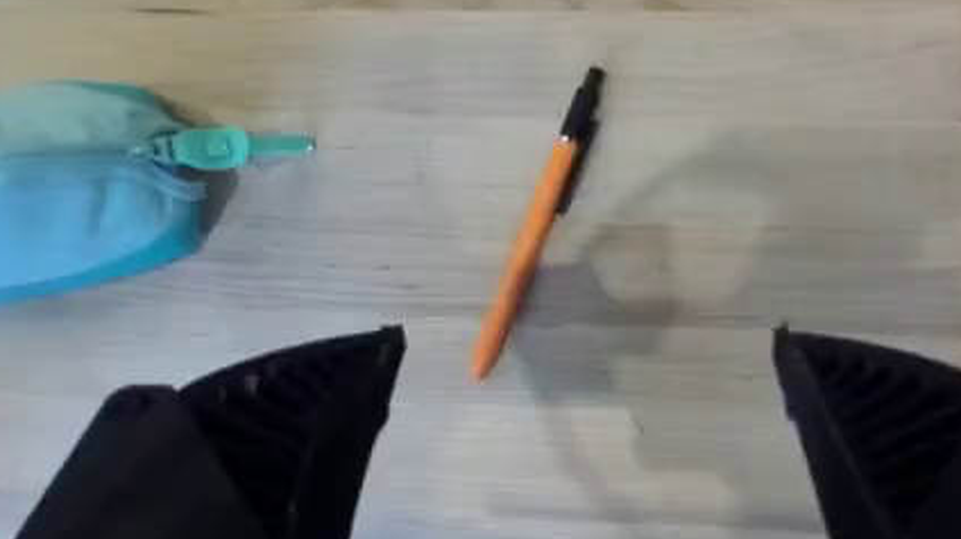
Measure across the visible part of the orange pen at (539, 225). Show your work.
Real size: about 14.5 cm
Edges: (476, 378), (603, 73)
Size in pixels = sqrt((603 - 476)^2 + (378 - 73)^2) = 330 px
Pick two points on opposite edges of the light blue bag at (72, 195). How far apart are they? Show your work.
Real size: about 8.9 cm
Edges: (53, 81), (88, 284)
Size in pixels = sqrt((88 - 53)^2 + (284 - 81)^2) = 206 px
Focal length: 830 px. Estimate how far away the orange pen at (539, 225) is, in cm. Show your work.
Depth = focal length * real size / size in pixels = 830 * 14.5 / 330 = 36.5 cm
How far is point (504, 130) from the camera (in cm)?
36.8
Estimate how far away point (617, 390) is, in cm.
37.0
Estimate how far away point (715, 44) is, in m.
0.355
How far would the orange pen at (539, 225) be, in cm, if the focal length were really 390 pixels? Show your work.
Depth = focal length * real size / size in pixels = 390 * 14.5 / 330 = 17.1 cm
